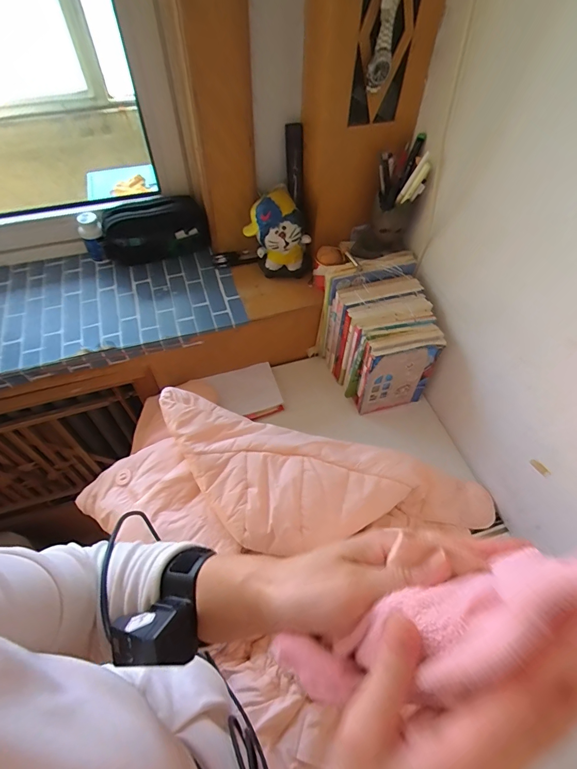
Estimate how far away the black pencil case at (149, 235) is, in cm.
90.5
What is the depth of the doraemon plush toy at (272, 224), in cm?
88.4
